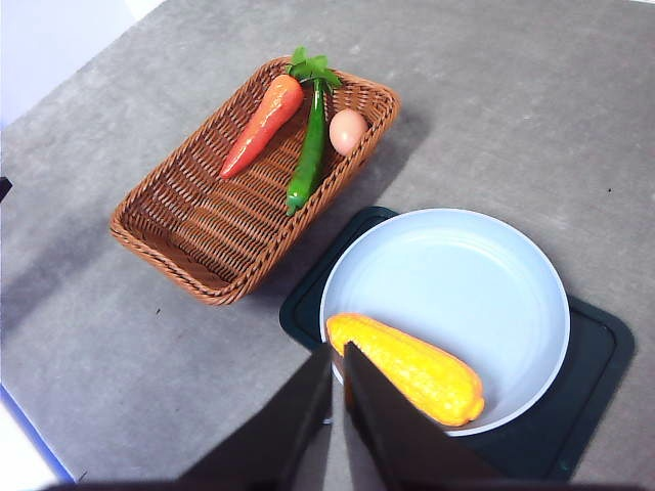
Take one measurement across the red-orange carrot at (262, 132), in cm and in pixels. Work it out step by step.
Physical span ≈ 12.6 cm
Opposite edges: (237, 174), (295, 79)
Span in pixels = sqrt((295 - 237)^2 + (174 - 79)^2) = 111 px
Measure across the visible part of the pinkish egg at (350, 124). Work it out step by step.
Physical span ≈ 4.9 cm
Opposite edges: (334, 148), (359, 111)
Span in pixels = sqrt((359 - 334)^2 + (148 - 111)^2) = 45 px
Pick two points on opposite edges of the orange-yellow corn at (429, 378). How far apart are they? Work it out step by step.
Physical span ≈ 13.1 cm
Opposite edges: (338, 315), (480, 413)
Span in pixels = sqrt((480 - 338)^2 + (413 - 315)^2) = 173 px
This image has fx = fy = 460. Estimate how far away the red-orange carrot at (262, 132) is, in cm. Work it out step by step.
Depth = focal length * physical span / span in pixels = 460 * 12.6 / 111 = 52.2 cm
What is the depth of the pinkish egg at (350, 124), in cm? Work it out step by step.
Depth = focal length * physical span / span in pixels = 460 * 4.9 / 45 = 50.1 cm
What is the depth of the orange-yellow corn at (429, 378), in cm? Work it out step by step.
Depth = focal length * physical span / span in pixels = 460 * 13.1 / 173 = 34.8 cm
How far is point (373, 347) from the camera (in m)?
0.36
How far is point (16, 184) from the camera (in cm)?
64.5
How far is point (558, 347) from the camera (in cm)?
34.8
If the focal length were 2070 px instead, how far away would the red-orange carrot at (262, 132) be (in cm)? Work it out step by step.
Depth = focal length * physical span / span in pixels = 2070 * 12.6 / 111 = 235.0 cm
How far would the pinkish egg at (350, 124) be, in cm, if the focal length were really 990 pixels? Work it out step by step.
Depth = focal length * physical span / span in pixels = 990 * 4.9 / 45 = 107.8 cm
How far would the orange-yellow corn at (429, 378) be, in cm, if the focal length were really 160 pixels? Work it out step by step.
Depth = focal length * physical span / span in pixels = 160 * 13.1 / 173 = 12.1 cm
